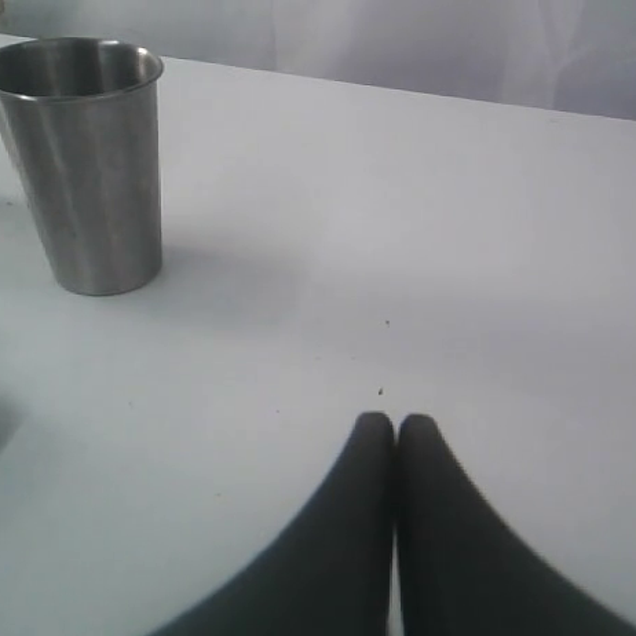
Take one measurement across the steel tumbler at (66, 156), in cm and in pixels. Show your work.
Actual span: about 13.9 cm
Edges: (66, 37), (66, 289)
Apparent span = 289 - 37 = 252 px
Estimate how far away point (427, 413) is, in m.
0.345
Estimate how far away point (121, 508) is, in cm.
28.7
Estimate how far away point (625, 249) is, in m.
0.492
